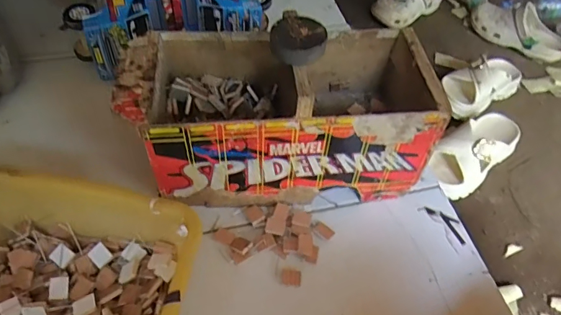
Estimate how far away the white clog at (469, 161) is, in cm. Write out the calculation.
Opposite edges: (510, 118), (441, 188)
Physical size ~ 17.9 cm
Apparent size = sqrt((510 - 441)**2 + (188 - 118)**2) = 98 px
Focal length ~ 430 px
Distance from the camera = focal length * physical size / apparent size = 430 * 17.9 / 98 = 78.5 cm
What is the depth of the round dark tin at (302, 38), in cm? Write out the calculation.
Opposite edges: (269, 38), (327, 38)
Physical size ~ 6.4 cm
Apparent size = 327 - 269 = 58 px
Distance from the camera = focal length * physical size / apparent size = 430 * 6.4 / 58 = 47.4 cm
